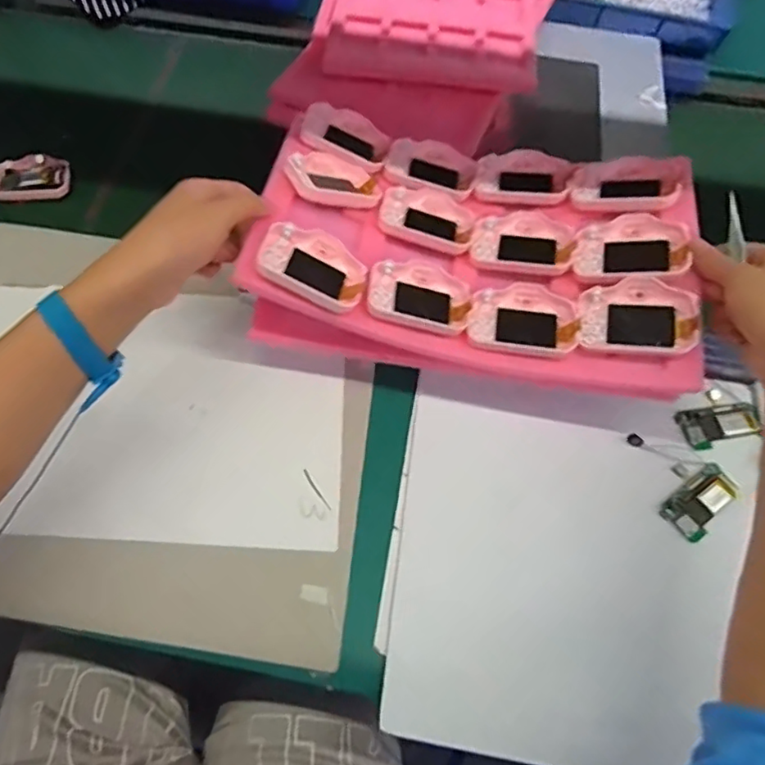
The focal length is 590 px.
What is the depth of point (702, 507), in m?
0.49
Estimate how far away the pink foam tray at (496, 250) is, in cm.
49.6
